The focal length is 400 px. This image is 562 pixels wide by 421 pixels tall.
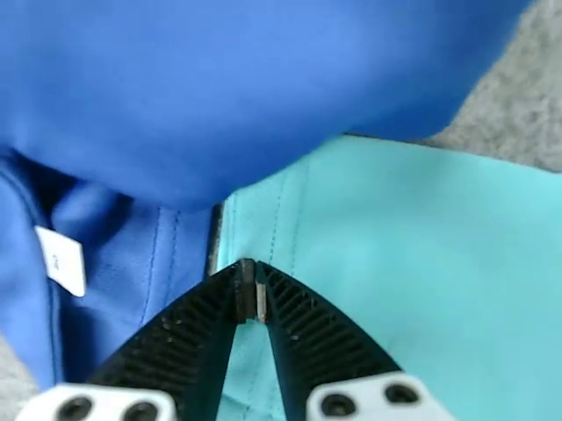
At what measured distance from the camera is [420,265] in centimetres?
12.0

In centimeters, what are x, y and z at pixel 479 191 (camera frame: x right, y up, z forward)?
(6.1, 0.4, 11.7)

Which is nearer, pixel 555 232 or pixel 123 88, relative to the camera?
pixel 123 88

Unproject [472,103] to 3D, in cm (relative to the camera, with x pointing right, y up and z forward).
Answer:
(6.1, 3.1, 12.1)

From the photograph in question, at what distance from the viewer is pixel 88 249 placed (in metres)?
0.114

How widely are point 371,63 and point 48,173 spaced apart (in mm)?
92

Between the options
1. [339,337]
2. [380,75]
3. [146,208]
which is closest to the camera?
[380,75]

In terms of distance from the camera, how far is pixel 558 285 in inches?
4.74

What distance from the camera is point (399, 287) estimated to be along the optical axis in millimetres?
122

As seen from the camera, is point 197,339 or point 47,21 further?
point 197,339

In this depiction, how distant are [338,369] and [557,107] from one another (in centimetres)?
10.4

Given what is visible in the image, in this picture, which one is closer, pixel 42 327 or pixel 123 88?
pixel 123 88

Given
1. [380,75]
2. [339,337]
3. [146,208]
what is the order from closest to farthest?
[380,75]
[339,337]
[146,208]

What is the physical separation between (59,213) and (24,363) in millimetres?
48

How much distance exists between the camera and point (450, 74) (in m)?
0.065

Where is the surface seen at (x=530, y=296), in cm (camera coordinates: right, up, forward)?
(7.9, -2.8, 12.2)

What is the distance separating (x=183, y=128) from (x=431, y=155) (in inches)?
2.97

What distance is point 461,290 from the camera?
12.2 centimetres

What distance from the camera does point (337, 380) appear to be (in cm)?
8.0

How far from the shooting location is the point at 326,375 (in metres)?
0.082

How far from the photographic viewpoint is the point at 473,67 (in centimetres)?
6.5

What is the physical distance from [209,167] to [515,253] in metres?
0.097

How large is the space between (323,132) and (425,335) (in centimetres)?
8.4
